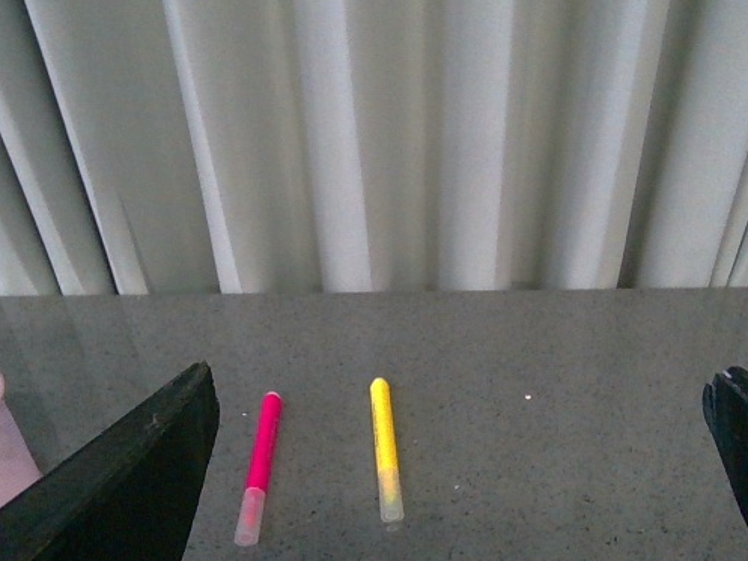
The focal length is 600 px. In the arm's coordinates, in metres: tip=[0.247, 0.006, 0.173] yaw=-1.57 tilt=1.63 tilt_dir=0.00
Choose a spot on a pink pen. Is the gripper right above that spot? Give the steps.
Pink pen: pixel (261, 459)
Going straight down, the gripper lands: below the image
Offset right in the image ≈ -0.122 m
Offset up in the image ≈ 0.245 m
Image right, in the arm's axes = (cos(yaw), sin(yaw)) = (cos(-1.57), sin(-1.57)) = (0.001, -1.000)
Image up, in the arm's axes = (-sin(yaw), cos(yaw)) = (1.000, 0.001)
Move = offset right × image right + offset up × image up = -0.122 × (0.001, -1.000) + 0.245 × (1.000, 0.001) = (0.245, 0.122) m
New position = tip + move = (0.247, 0.006) + (0.245, 0.122) = (0.492, 0.128) m
Distance to move = √(0.245² + 0.122²) = 0.274 m
Lined up (within 0.02 m)? 0.274 ≥ 0.02, so no
